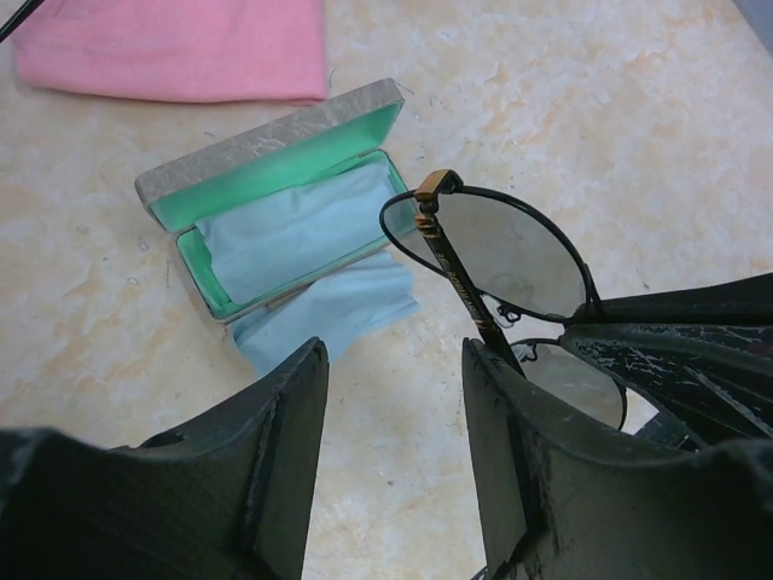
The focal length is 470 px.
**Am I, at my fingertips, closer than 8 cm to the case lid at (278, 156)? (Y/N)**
N.

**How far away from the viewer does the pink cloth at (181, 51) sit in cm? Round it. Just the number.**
32

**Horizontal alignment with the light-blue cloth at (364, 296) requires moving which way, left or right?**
left

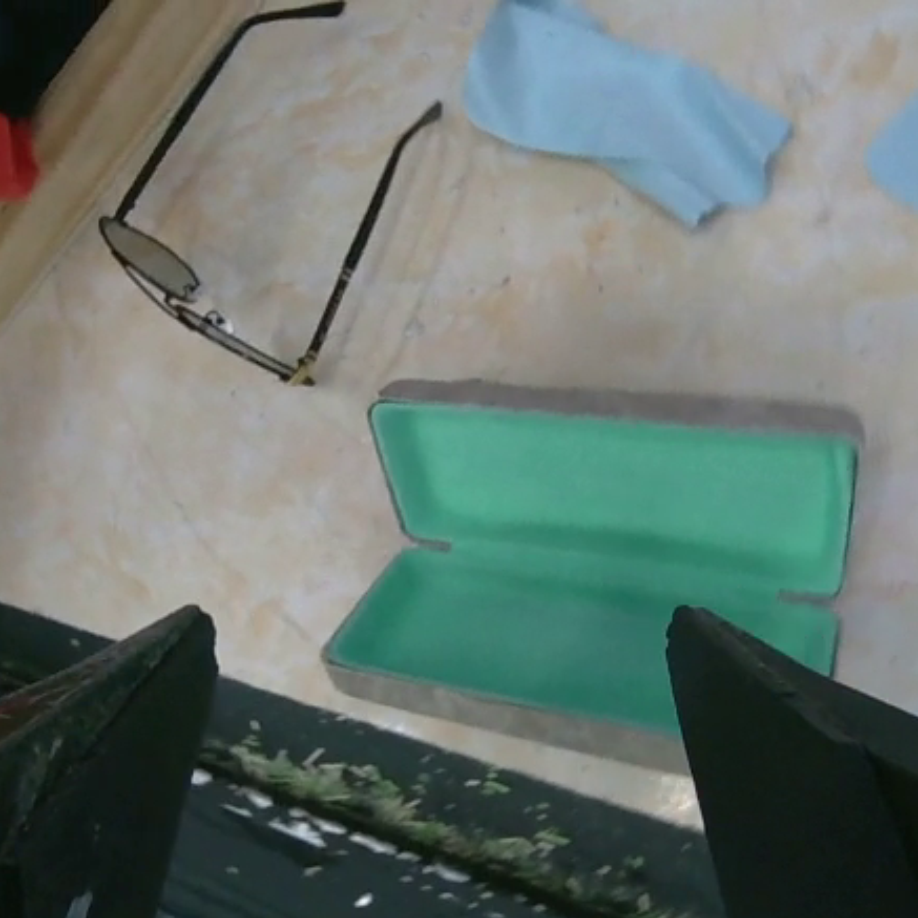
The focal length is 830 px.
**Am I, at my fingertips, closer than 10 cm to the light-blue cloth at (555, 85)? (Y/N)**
N.

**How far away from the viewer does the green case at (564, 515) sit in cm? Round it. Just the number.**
30

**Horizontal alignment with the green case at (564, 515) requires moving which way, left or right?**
right

